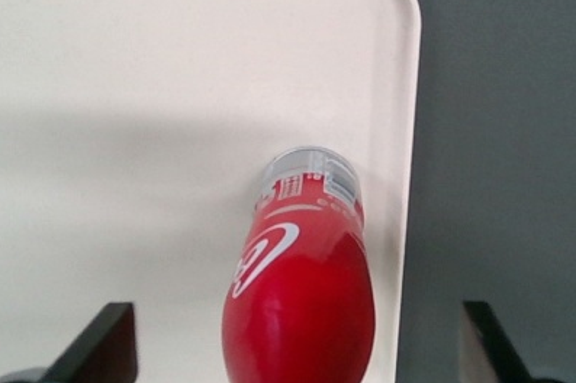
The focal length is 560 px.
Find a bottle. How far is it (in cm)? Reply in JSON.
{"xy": [298, 295], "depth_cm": 15.0}
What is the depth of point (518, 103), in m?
0.276
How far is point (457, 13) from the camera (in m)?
0.264
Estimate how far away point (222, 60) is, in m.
0.265
